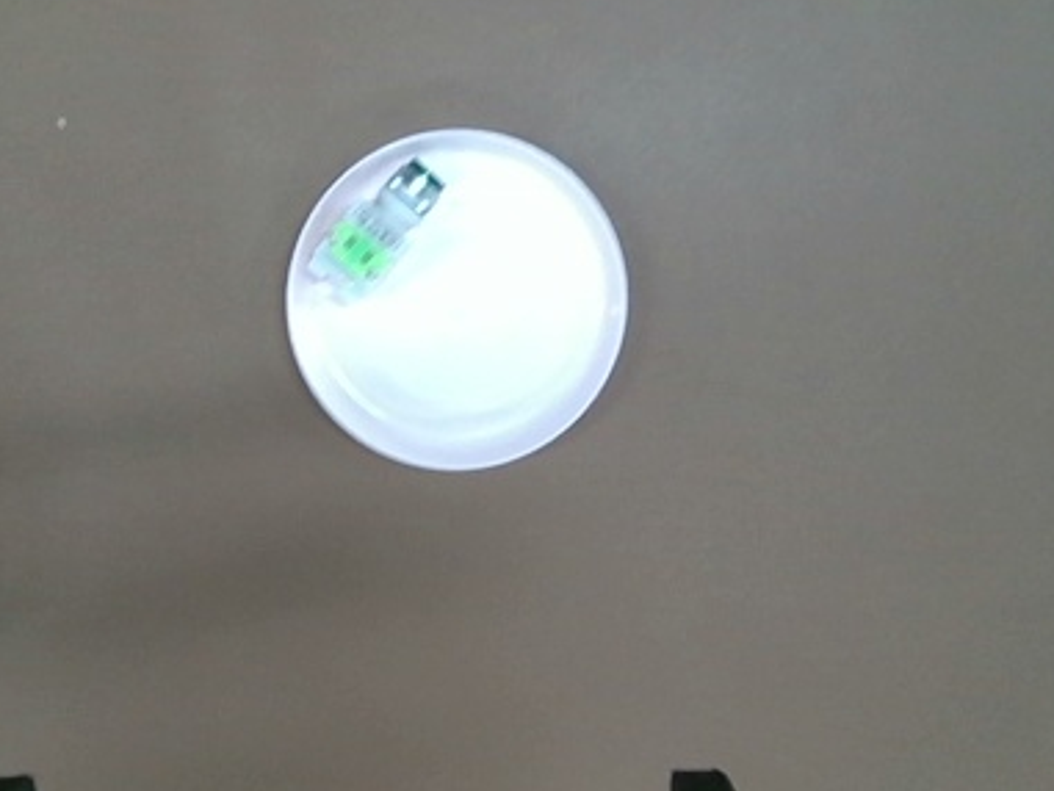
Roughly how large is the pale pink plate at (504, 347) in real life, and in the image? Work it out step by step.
Actual size ≈ 18.8 cm
Edges: (286, 301), (629, 301)
Size in pixels = 629 − 286 = 343 px
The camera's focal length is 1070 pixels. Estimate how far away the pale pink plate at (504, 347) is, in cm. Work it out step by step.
Distance = focal length × actual size / size in pixels = 1070 × 18.8 / 343 = 58.6 cm
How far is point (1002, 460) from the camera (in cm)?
60.6
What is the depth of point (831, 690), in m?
0.627
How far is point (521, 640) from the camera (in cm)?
62.8
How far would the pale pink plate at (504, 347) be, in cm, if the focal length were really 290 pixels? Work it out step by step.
Distance = focal length × actual size / size in pixels = 290 × 18.8 / 343 = 15.9 cm
